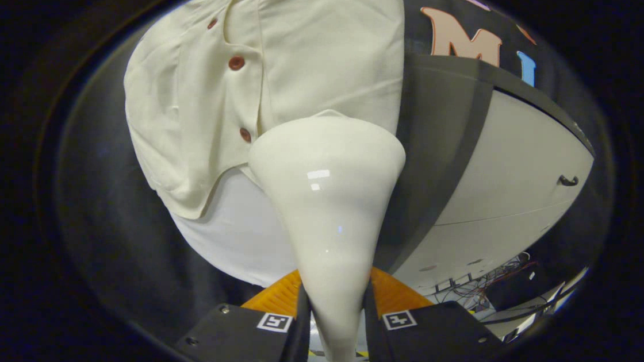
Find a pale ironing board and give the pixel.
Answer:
(232, 236)

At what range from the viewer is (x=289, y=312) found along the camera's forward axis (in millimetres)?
73

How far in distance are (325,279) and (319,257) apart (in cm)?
1.6

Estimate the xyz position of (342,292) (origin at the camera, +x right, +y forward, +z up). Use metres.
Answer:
(0.010, 0.087, -0.073)

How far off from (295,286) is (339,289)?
33mm

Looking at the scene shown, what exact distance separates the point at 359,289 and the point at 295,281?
0.045 m

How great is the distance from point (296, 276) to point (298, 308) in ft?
0.137

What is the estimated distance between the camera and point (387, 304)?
0.243 ft

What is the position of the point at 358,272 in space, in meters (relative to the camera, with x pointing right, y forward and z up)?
(0.020, 0.092, -0.059)

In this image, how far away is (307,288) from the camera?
0.095 meters

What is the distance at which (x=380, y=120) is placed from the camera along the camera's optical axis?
10.7 centimetres

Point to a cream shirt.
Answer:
[325, 47]

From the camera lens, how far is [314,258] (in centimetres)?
9.5

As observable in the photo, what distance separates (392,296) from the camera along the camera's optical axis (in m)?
0.081

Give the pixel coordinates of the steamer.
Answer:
[328, 207]

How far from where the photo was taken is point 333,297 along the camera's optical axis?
0.086 metres

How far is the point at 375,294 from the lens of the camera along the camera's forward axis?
0.283ft
